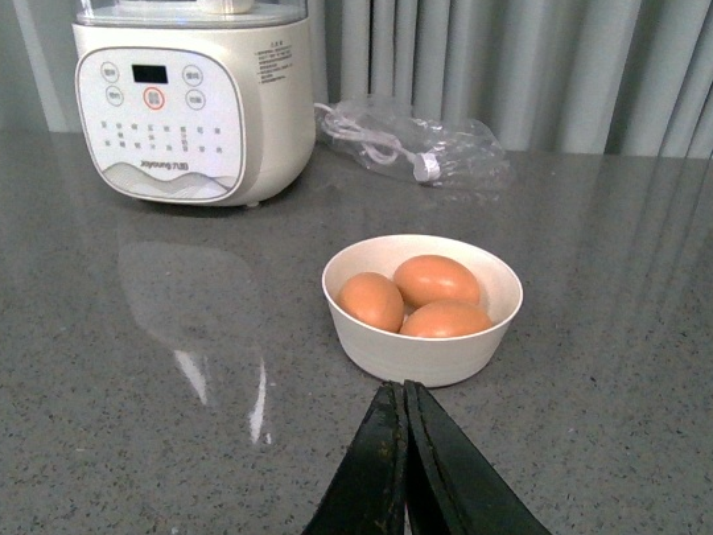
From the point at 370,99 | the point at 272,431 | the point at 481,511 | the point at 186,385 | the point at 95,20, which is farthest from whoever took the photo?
the point at 370,99

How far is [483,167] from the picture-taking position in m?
0.576

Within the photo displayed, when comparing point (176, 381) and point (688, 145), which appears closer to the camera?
point (176, 381)

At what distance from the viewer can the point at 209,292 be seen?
386 millimetres

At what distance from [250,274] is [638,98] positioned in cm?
57.3

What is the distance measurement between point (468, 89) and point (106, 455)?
0.596 meters

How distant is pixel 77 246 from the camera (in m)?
0.448

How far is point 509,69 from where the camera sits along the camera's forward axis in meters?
0.680

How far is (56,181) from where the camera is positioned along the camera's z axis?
1.922 ft

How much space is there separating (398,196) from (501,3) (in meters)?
0.290

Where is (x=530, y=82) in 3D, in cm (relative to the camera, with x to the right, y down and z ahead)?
(22.0, -23.4, 67.2)

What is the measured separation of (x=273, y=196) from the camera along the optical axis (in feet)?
1.710

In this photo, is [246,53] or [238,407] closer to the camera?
[238,407]

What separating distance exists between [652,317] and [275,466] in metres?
0.282

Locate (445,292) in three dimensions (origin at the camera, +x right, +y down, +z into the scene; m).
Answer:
(0.055, 0.016, 0.329)

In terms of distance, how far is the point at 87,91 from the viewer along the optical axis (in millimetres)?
440

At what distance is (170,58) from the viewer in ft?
1.361

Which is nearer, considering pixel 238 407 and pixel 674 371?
pixel 238 407

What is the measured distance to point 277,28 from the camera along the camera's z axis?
1.454 feet

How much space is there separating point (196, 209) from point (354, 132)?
236 millimetres

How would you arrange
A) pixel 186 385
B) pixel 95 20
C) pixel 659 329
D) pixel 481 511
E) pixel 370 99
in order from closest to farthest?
pixel 481 511, pixel 186 385, pixel 659 329, pixel 95 20, pixel 370 99

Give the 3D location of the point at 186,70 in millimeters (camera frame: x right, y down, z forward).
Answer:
(-135, -157, 418)

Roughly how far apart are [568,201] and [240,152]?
0.341 m
